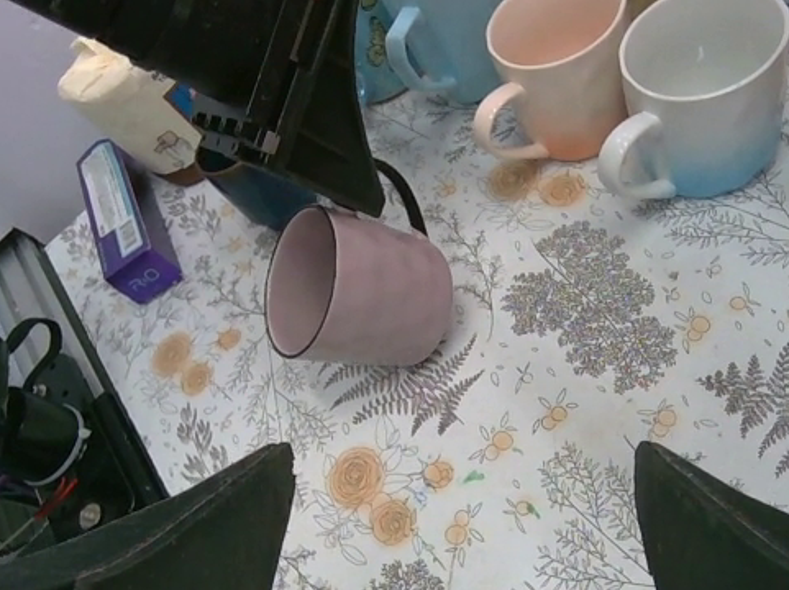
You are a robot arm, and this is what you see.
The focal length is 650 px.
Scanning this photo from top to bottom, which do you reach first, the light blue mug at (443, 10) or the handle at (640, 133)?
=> the light blue mug
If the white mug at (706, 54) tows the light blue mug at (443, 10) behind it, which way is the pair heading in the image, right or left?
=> right
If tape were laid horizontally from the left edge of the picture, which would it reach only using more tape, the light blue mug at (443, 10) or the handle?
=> the handle
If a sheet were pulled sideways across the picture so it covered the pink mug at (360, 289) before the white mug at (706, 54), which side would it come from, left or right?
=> left
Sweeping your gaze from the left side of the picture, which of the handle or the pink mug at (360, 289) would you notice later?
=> the handle
